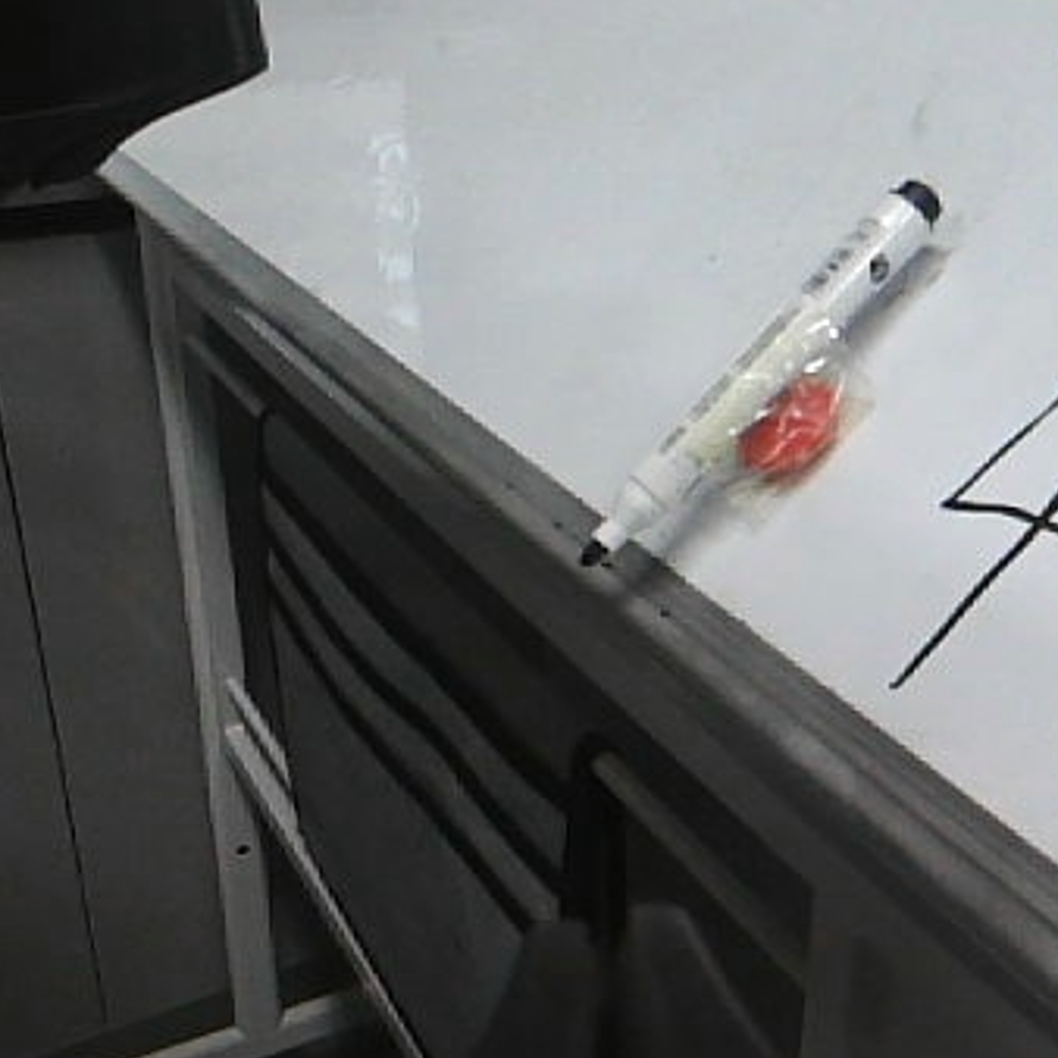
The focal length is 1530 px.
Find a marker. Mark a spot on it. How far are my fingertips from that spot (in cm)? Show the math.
Where the fingertips would meet: pixel (622, 1031), depth: about 11.7 cm
Marker: pixel (896, 233), depth: about 38.8 cm
Ahead = object depth - fingertip depth = 38.8 - 11.7 = 27.1 cm
Right of the fingertips: about 7.1 cm
Down from the fingertips: about -12.8 cm
Distance = sqrt(ahead^2 + right^2 + down^2) = sqrt(27.1^2 + 7.1^2 + (-12.8)^2) = 30.8 cm
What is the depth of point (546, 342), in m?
0.51
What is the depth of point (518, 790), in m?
0.60
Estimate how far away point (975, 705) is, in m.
0.32
